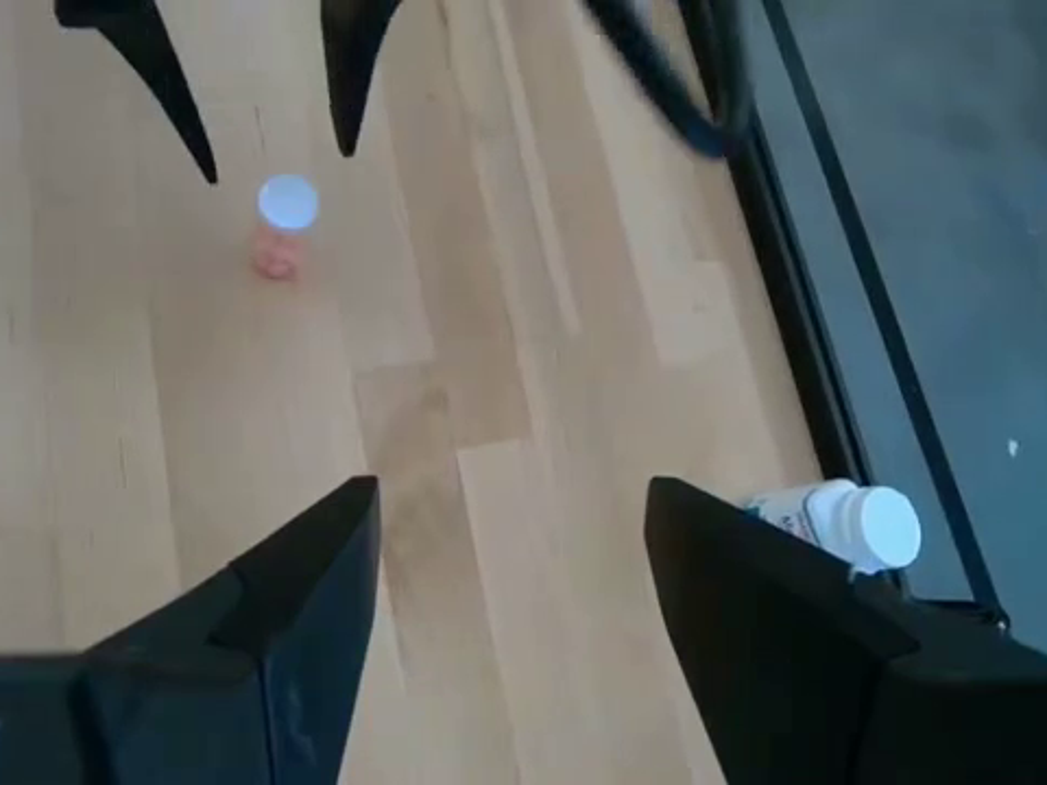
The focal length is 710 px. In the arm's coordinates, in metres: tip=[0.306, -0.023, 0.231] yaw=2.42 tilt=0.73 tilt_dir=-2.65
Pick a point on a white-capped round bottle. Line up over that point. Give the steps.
White-capped round bottle: at (858, 522)
Where the gripper would land: (312, 579)
Error right in the image ≈ 0.258 m
Error up in the image ≈ 0.028 m
Image right, in the arm's axes = (cos(yaw), sin(yaw)) = (cos(2.42), sin(2.42)) = (-0.751, 0.661)
Image up, in the arm's axes = (-sin(yaw), cos(yaw)) = (-0.661, -0.751)
Move = error right × image right + error up × image up = 0.258 × (-0.751, 0.661) + 0.028 × (-0.661, -0.751) = (-0.212, 0.150) m
New position = tip + move = (0.306, -0.023) + (-0.212, 0.150) = (0.094, 0.127) m
Length of the move = √((-0.212)² + 0.150²) = 0.260 m
Lined up before moving (within 0.02 m)? 0.260 ≥ 0.02, so no
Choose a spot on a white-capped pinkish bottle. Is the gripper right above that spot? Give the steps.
White-capped pinkish bottle: at (284, 195)
Where the gripper would land: (312, 579)
Error right in the image ≈ -0.030 m
Error up in the image ≈ 0.160 m
Image right, in the arm's axes = (cos(yaw), sin(yaw)) = (cos(2.42), sin(2.42)) = (-0.751, 0.661)
Image up, in the arm's axes = (-sin(yaw), cos(yaw)) = (-0.661, -0.751)
Move = error right × image right + error up × image up = -0.030 × (-0.751, 0.661) + 0.160 × (-0.661, -0.751) = (-0.083, -0.140) m
New position = tip + move = (0.306, -0.023) + (-0.083, -0.140) = (0.223, -0.163) m
Length of the move = √((-0.083)² + (-0.140)²) = 0.163 m
Lined up (within 0.02 m)? 0.163 ≥ 0.02, so no
